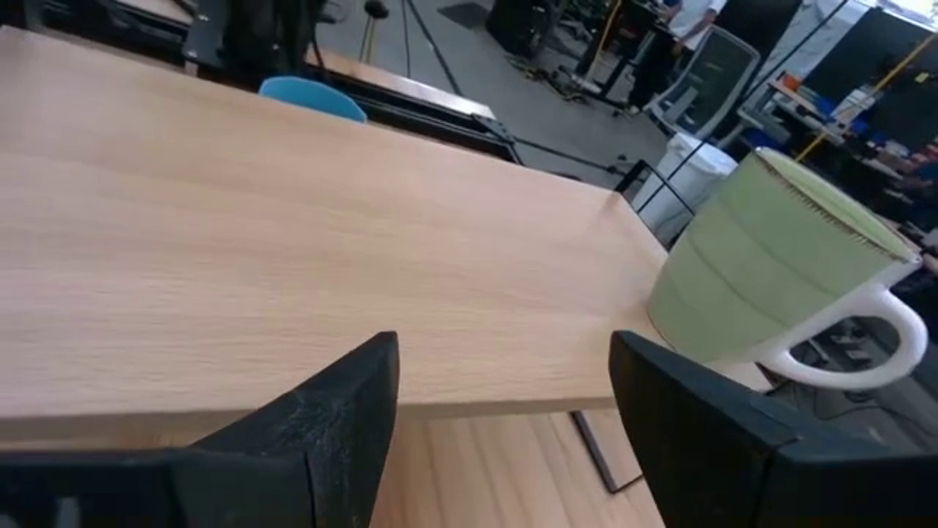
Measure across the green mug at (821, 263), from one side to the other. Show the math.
Real size ≈ 10.5 cm
Edges: (757, 363), (860, 204)
Size in pixels = √((860 − 757)² + (363 − 204)²) = 189 px
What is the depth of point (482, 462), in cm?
33.5
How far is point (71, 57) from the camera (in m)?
0.22
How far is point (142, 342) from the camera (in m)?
0.14
